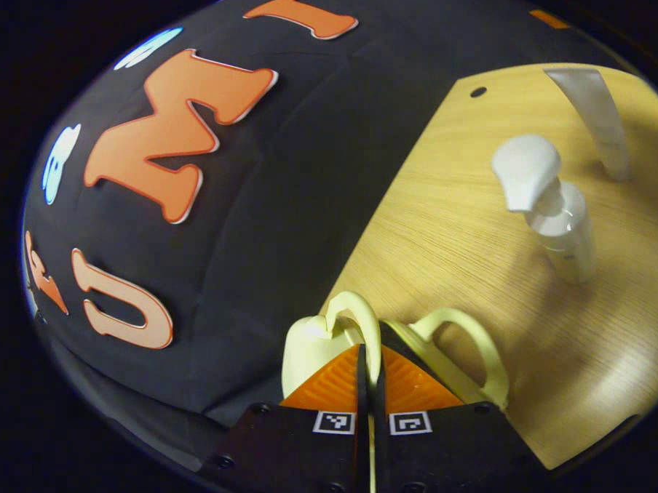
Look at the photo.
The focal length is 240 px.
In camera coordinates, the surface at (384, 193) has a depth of 537 millimetres.
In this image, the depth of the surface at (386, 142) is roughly 487 millimetres.
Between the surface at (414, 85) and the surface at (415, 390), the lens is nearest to the surface at (415, 390).
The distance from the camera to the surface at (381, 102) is 437 millimetres.
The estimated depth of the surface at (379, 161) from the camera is 503 millimetres.
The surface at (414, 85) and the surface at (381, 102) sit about 127 millimetres from each other.
